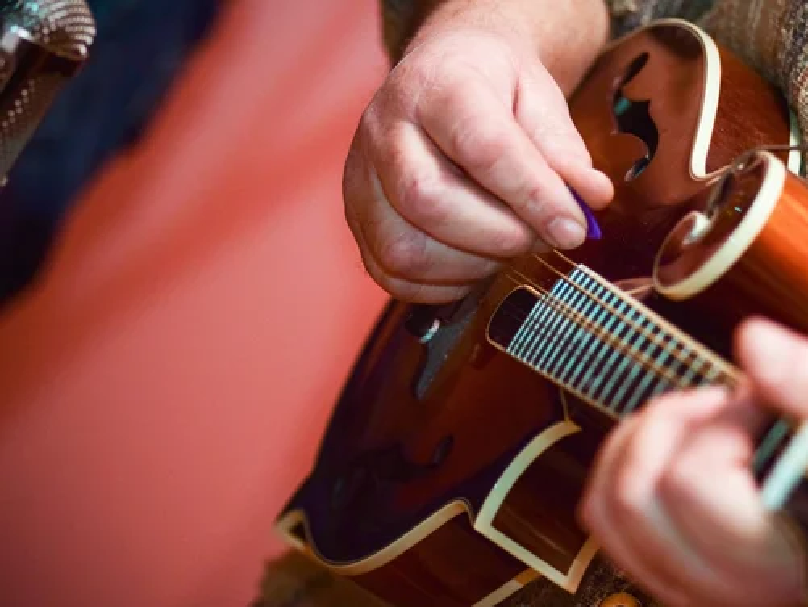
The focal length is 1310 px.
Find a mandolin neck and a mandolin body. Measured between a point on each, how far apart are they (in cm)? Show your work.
Mandolin neck: at (602, 344), depth ≈ 49.7 cm
Mandolin body: at (505, 433), depth ≈ 56.6 cm
Offset in the image plane ≈ 5.3 cm
Depth offset = 56.6 - 49.7 = 6.9 cm
Distance = √(offset in the image plane² + depth offset²) = √(5.3² + 6.9²) = 8.7 cm
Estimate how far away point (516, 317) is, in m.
0.555
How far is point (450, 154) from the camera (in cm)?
54.6
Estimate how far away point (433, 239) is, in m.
0.568
